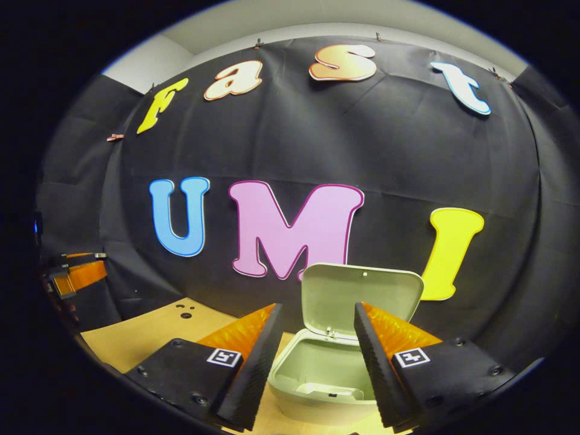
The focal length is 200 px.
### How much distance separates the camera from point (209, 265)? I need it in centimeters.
About 60.2 centimeters from the camera.

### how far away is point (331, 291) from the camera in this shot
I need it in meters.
Depth: 0.289 meters.

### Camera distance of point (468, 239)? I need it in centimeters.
Point (468, 239) sits about 32.1 centimeters away.

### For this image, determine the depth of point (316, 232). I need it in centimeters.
Somewhere near 45.5 centimeters.

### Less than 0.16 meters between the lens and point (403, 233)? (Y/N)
N.

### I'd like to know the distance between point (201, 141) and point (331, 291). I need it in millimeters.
It comes to 588 millimeters.

